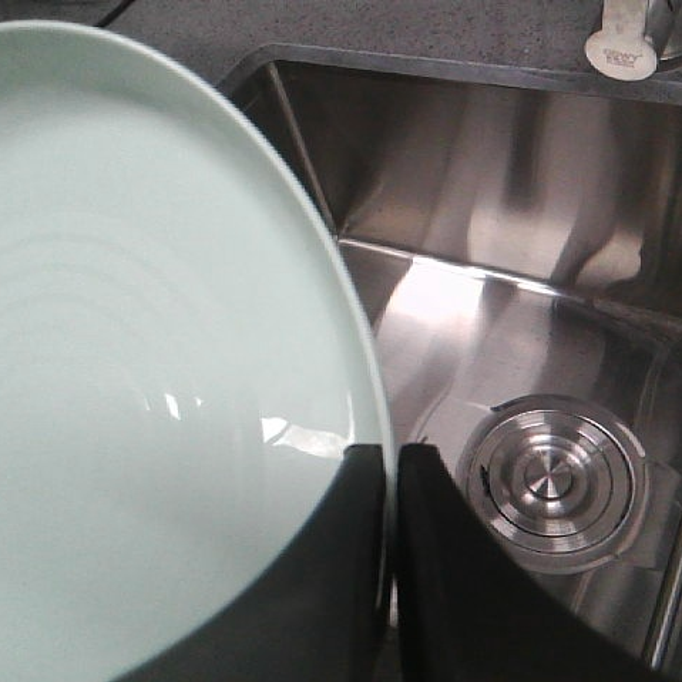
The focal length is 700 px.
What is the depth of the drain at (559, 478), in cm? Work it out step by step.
Actual size: about 13.8 cm
Endpoints: (498, 407), (621, 551)
Size in the image = sqrt((621 - 498)^2 + (551 - 407)^2) = 189 px
Distance from the camera = focal length * actual size / size in the image = 700 * 13.8 / 189 = 51.1 cm
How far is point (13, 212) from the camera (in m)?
0.18
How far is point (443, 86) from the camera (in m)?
0.52
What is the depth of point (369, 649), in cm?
6.4
